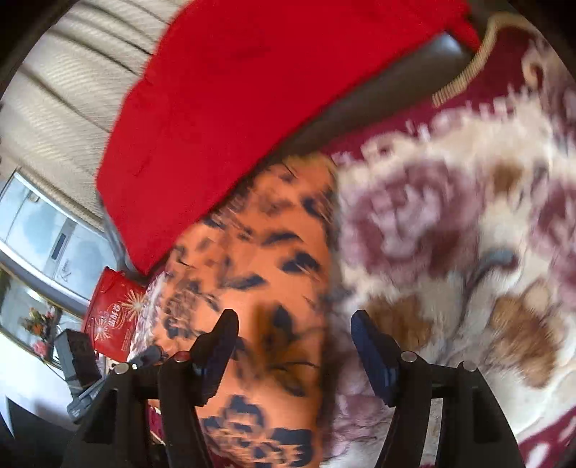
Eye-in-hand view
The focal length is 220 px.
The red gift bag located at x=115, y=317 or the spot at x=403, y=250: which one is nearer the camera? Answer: the spot at x=403, y=250
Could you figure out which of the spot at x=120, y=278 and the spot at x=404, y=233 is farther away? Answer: the spot at x=120, y=278
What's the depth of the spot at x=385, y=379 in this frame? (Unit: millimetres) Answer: 68 mm
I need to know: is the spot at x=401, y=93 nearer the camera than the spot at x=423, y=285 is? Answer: no
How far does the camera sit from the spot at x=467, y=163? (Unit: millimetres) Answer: 138 mm
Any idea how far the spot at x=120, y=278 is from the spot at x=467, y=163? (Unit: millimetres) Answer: 937 mm
